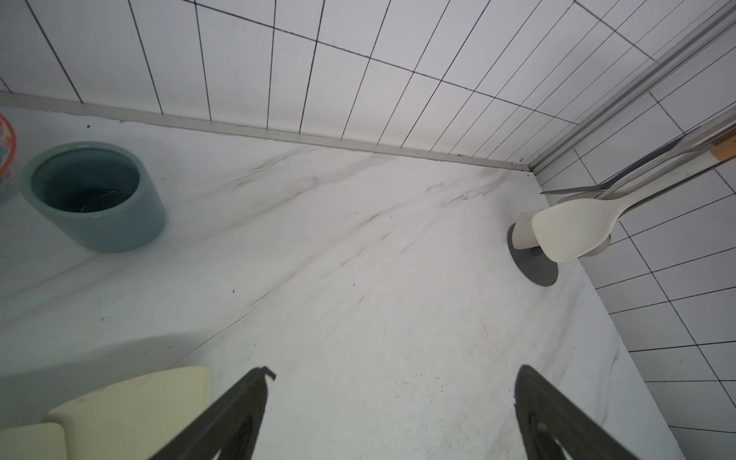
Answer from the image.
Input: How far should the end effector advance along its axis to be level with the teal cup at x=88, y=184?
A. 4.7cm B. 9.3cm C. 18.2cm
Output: C.
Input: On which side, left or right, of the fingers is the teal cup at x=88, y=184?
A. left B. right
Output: A.
